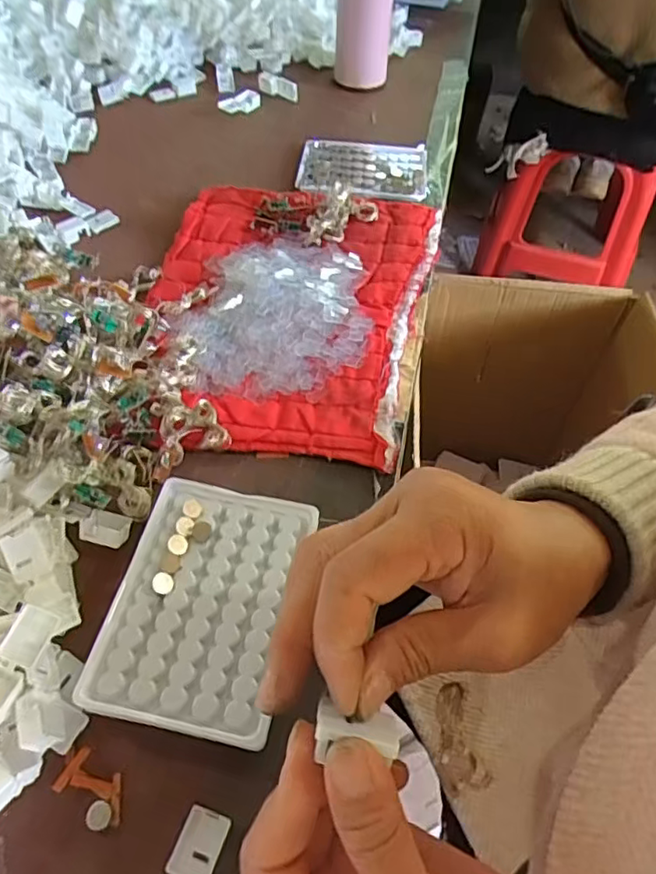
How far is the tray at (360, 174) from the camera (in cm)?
60.7
